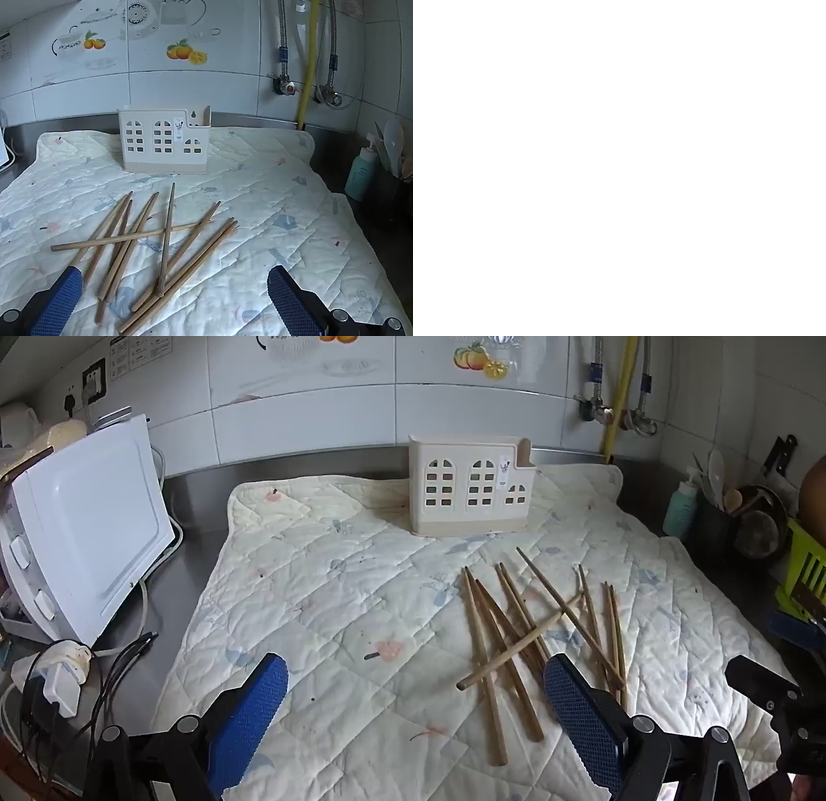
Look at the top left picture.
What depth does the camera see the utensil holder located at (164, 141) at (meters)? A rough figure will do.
0.47 meters or so.

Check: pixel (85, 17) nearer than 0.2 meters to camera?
no

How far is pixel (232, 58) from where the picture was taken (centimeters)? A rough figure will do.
53 centimeters or so.

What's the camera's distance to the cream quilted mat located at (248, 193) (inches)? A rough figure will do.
That's 17 inches.

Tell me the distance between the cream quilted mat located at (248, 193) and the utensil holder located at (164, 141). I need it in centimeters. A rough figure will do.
Roughly 20 centimeters.

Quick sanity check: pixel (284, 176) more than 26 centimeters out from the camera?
yes

